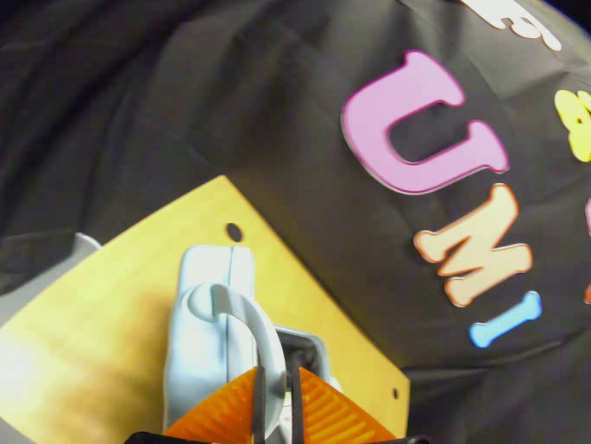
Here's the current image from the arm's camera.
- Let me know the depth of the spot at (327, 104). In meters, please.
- 0.51m.
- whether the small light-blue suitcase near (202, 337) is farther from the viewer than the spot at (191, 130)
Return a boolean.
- False
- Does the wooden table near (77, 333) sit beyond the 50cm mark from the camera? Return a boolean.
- False
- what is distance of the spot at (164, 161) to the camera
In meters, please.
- 0.69m.
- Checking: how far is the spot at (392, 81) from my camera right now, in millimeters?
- 441mm.
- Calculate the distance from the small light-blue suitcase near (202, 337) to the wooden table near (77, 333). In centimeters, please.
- 22cm.
